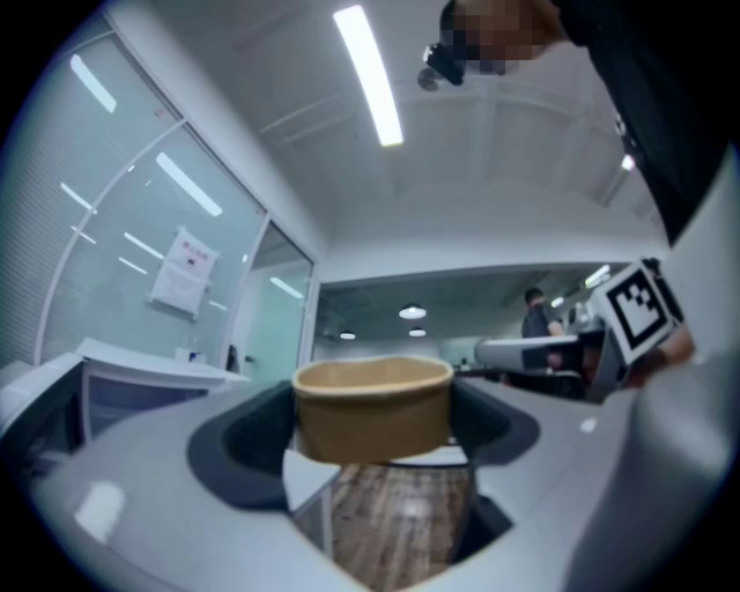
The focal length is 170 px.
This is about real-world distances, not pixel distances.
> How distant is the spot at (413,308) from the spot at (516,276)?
362 centimetres
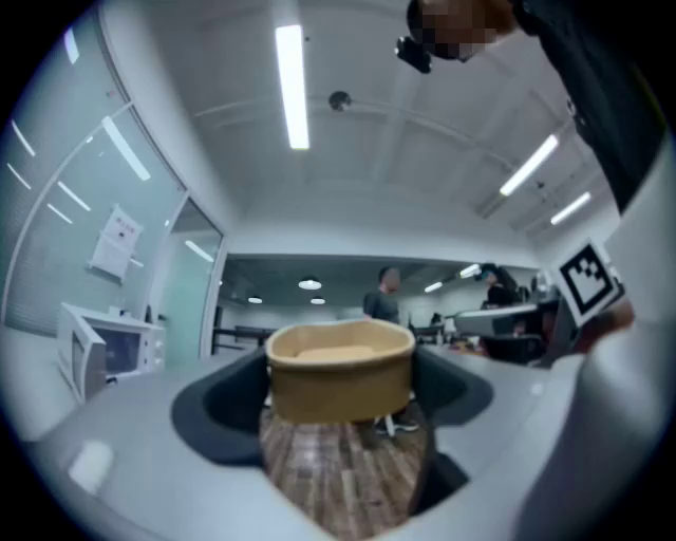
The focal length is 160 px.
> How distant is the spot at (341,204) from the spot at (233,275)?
414 centimetres
